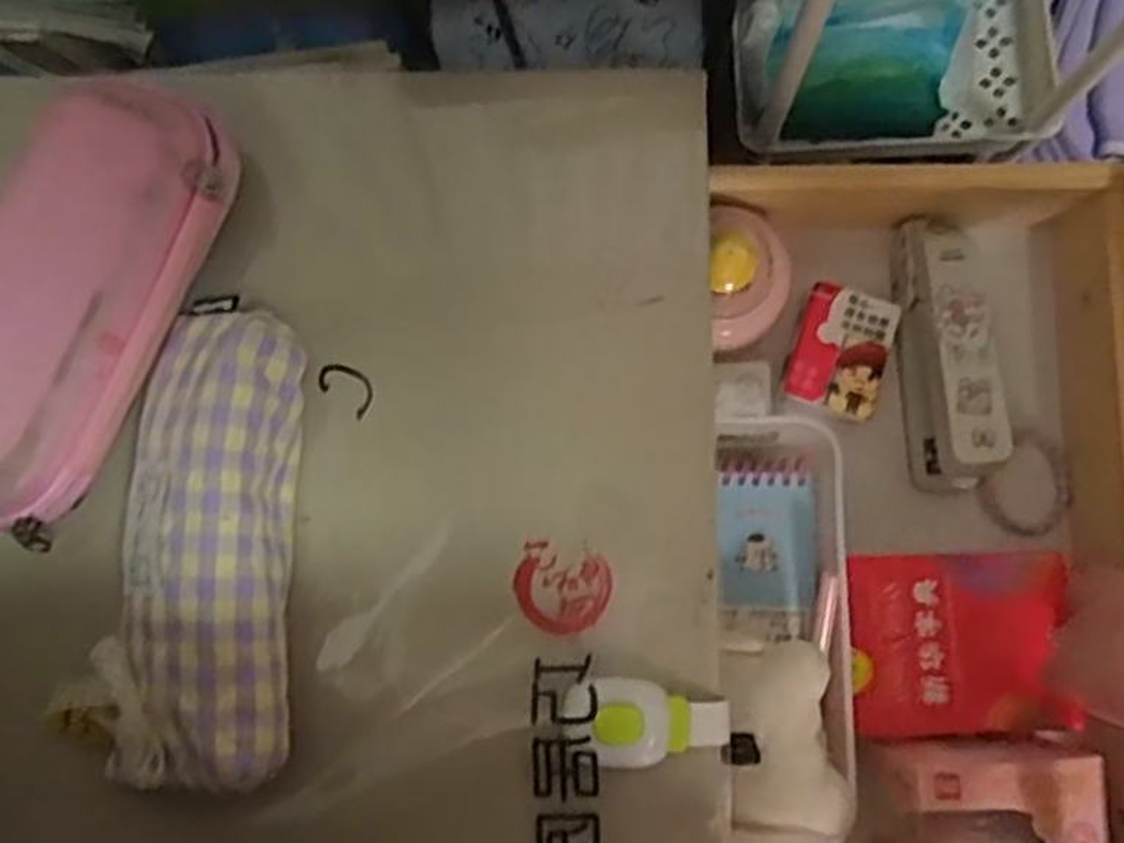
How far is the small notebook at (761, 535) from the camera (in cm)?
55.2
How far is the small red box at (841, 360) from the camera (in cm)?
58.6
